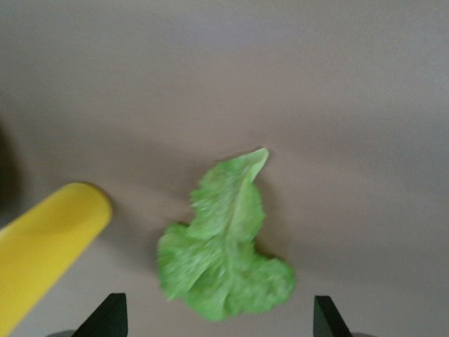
claw alignment to the yellow squeeze bottle: 4.7 inches to the left / 0.6 inches up.
axial distance tip to the yellow squeeze bottle: 1.1 inches.
tool tip to the leaf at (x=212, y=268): 4.4 inches.
